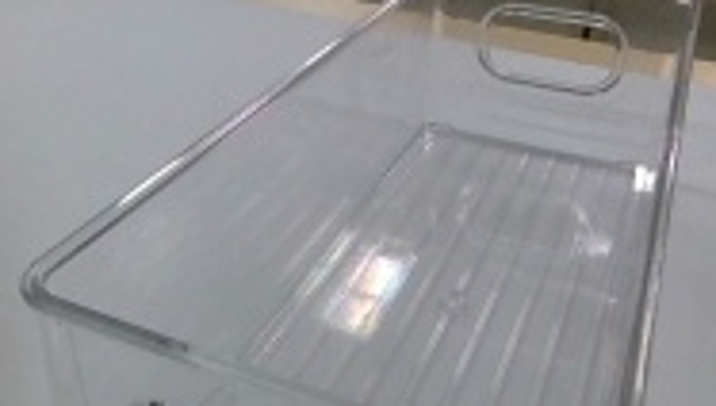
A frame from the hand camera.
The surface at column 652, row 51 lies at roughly 0.327 m from the camera.
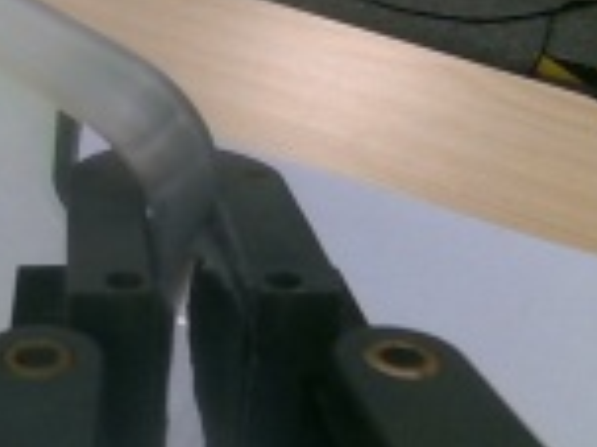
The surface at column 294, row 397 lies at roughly 0.075 m from the camera.
